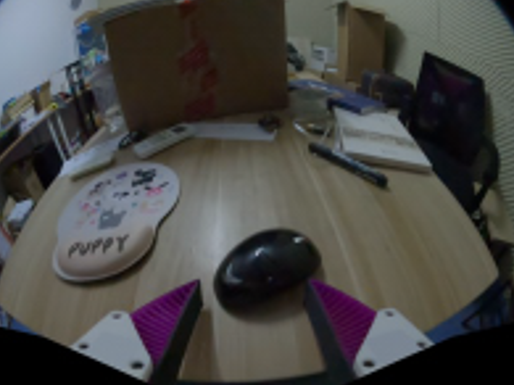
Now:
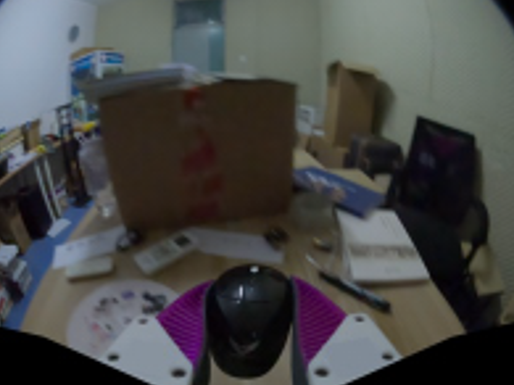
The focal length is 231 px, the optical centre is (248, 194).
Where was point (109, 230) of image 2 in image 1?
[114, 138]
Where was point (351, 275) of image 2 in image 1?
[343, 149]
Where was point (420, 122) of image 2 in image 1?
[428, 57]
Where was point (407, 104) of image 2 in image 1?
[417, 45]
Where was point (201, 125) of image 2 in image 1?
[195, 28]
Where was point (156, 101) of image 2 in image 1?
[155, 14]
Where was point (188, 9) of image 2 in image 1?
out of view
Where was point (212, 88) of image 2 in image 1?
out of view
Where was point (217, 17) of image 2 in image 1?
out of view
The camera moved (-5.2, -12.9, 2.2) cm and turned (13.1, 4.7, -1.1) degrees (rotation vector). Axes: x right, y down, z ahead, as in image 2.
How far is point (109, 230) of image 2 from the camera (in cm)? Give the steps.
In image 1: (114, 138)
Lens distortion: too large to triangulate
Estimated depth ≈ 51.3 cm
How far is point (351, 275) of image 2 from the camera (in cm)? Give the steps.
In image 1: (343, 149)
Lens distortion: too large to triangulate
Estimated depth ≈ 35.6 cm
